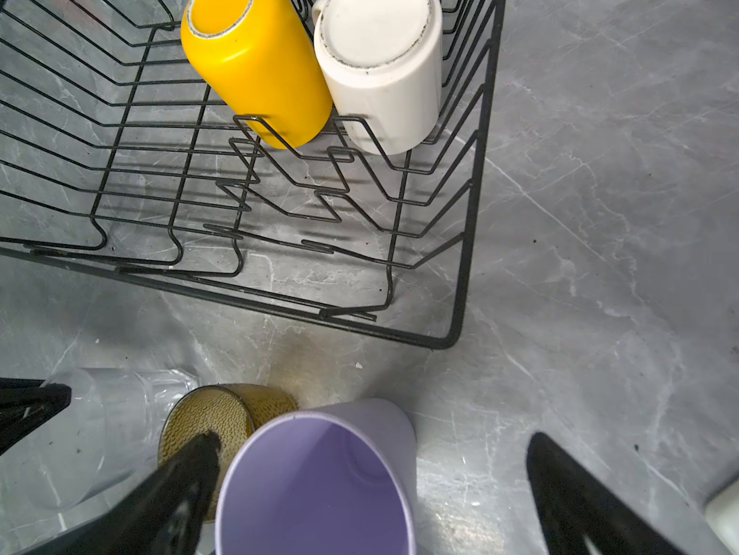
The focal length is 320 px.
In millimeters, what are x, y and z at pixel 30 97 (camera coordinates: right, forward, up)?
(-480, 443, 238)

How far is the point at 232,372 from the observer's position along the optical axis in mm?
296

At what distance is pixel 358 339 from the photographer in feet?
0.893

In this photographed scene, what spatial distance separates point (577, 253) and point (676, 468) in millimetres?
141

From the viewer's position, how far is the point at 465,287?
0.478 ft

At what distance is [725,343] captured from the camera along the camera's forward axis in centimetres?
21.3

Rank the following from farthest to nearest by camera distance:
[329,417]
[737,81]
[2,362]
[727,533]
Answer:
[2,362], [737,81], [727,533], [329,417]

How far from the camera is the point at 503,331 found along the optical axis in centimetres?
24.6

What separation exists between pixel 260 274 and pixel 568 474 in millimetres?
277

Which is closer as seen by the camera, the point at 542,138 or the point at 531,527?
the point at 531,527

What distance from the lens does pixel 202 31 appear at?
20.1 cm

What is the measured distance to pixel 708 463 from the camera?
205mm

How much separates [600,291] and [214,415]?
0.276 m

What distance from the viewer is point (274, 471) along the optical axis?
16.5 cm

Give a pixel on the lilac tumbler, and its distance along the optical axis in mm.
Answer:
(314, 484), 201 mm

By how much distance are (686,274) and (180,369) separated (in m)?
0.418

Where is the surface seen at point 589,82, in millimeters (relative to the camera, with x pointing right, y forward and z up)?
(182, 262, 152)

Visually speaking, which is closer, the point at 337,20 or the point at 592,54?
the point at 337,20
